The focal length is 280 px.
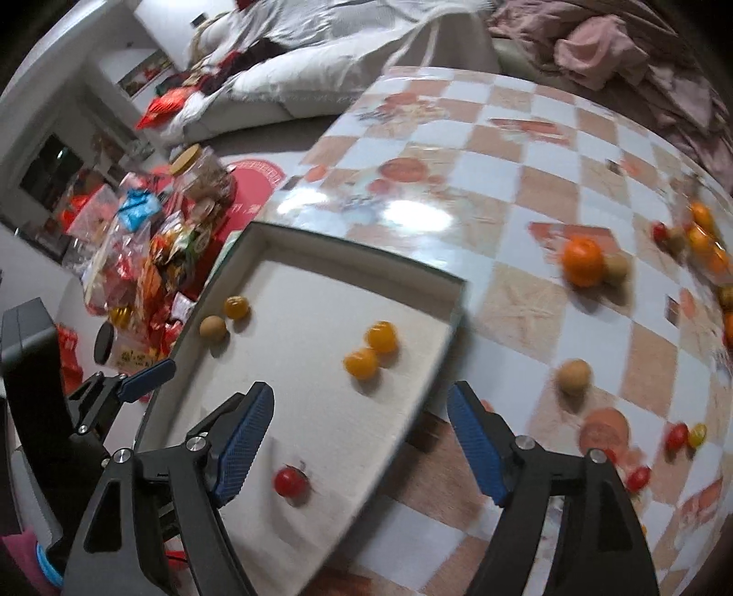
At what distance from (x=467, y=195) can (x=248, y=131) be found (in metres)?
1.985

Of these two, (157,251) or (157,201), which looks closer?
(157,251)

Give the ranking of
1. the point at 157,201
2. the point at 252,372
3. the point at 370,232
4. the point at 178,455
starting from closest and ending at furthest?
the point at 178,455, the point at 252,372, the point at 370,232, the point at 157,201

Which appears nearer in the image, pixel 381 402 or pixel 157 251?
pixel 381 402

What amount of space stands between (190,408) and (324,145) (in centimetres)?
35.0

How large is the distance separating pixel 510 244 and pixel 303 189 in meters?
0.226

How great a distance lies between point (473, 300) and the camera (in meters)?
0.196

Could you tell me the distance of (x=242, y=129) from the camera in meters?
1.630

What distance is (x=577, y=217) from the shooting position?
0.188 metres

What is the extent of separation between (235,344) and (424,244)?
0.188 m

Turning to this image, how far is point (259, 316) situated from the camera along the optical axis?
0.243 m

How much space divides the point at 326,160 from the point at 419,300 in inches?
8.71

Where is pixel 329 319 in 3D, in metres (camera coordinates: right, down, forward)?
(-0.024, 0.005, 0.221)

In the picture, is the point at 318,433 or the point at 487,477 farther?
the point at 318,433

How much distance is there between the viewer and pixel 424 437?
17.2 centimetres

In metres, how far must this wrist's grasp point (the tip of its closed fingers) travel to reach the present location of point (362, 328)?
0.085

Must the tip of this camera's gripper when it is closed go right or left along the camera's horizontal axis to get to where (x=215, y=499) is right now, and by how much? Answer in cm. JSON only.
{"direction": "left", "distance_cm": 4.1}

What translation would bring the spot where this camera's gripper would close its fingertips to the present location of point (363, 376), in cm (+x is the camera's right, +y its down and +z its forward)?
(0.1, 0.6, 5.5)

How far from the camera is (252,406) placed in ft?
0.311

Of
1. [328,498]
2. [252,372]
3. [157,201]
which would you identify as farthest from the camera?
[157,201]

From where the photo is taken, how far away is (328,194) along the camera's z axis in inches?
11.08

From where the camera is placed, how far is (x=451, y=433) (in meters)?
0.167

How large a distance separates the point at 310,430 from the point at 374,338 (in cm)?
8.2

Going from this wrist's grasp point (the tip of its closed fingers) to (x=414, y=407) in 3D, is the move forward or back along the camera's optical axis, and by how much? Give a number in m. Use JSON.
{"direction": "forward", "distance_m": 0.019}

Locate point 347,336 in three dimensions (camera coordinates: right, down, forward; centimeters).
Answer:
(-0.9, 1.7, 21.1)

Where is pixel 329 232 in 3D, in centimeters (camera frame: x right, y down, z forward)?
(-2.9, -7.7, 26.1)

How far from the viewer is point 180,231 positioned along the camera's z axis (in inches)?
22.73
